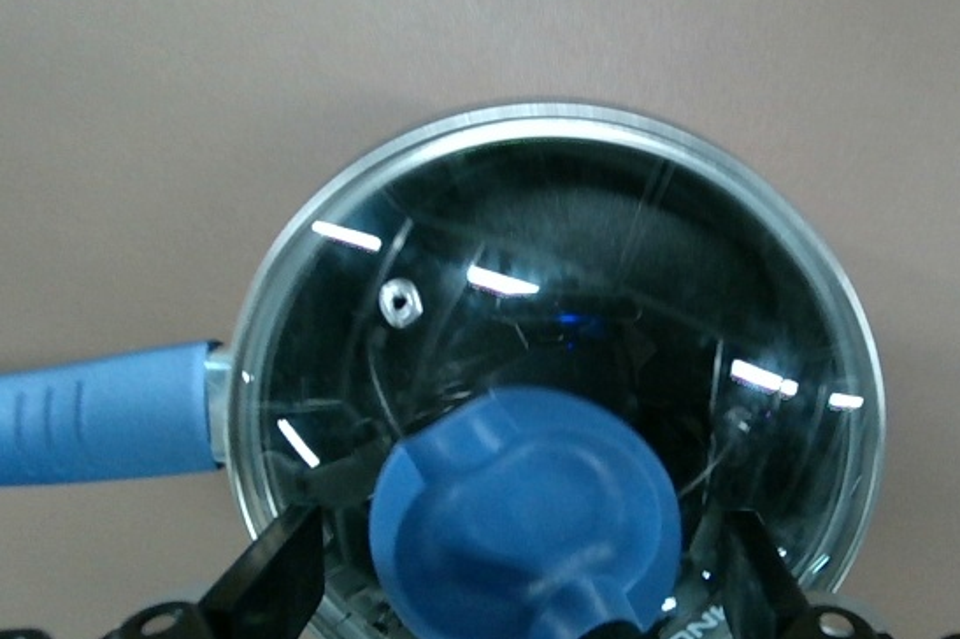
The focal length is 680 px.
distance gripper fingertips→the blue knob? Use centimetres. Reply in plain English.

Straight-line range from the fingertips to the blue knob: 2.9 cm.

